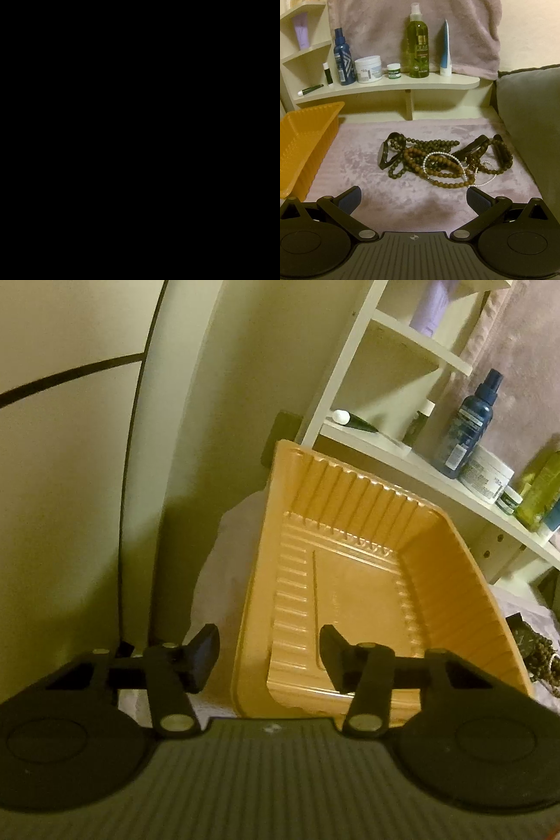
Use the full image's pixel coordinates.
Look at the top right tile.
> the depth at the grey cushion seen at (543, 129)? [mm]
~216 millimeters
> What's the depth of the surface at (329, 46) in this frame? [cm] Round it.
~34 centimeters
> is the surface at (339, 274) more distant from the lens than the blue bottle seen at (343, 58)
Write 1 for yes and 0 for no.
0
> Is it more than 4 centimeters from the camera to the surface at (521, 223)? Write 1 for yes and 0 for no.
1
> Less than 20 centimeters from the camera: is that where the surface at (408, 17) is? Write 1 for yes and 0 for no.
0
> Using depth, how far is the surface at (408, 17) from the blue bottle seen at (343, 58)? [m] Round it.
~0.18 meters
